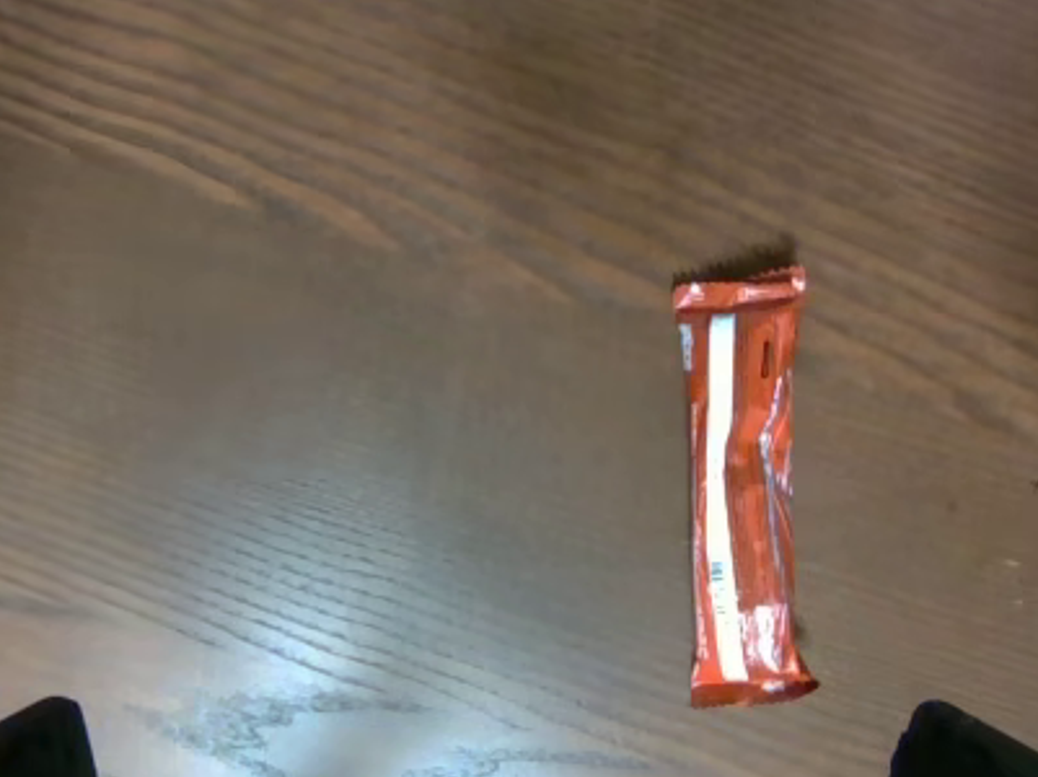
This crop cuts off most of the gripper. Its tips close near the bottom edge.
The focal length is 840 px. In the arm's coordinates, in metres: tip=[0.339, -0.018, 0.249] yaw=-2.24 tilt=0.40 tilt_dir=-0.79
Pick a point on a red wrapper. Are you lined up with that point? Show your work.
Red wrapper: at (739, 317)
Where the gripper would land: (455, 490)
Gap right in the image ≈ 0.115 m
Gap up in the image ≈ 0.073 m
Image right, in the arm's axes = (cos(yaw), sin(yaw)) = (cos(-2.24), sin(-2.24)) = (-0.620, -0.784)
Image up, in the arm's axes = (-sin(yaw), cos(yaw)) = (0.784, -0.620)
Move = gap right × image right + gap up × image up = 0.115 × (-0.620, -0.784) + 0.073 × (0.784, -0.620) = (-0.014, -0.135) m
Goal = tip + move = (0.339, -0.018) + (-0.014, -0.135) = (0.325, -0.153) m
Distance to move = √((-0.014)² + (-0.135)²) = 0.136 m
Lined up (within 0.02 m)? 0.136 ≥ 0.02, so no
